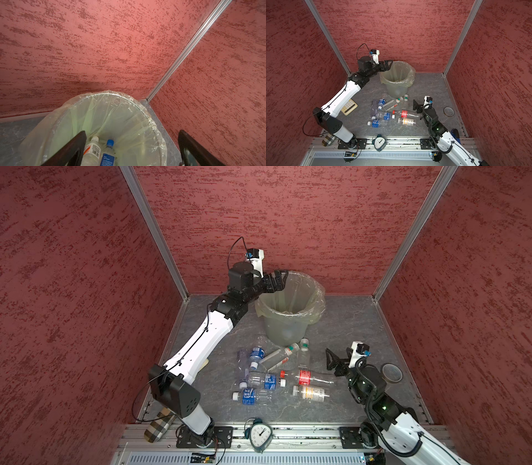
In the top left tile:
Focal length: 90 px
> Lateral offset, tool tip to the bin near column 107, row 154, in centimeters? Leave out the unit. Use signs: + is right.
-10
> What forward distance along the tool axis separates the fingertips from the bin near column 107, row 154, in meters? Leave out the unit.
0.15
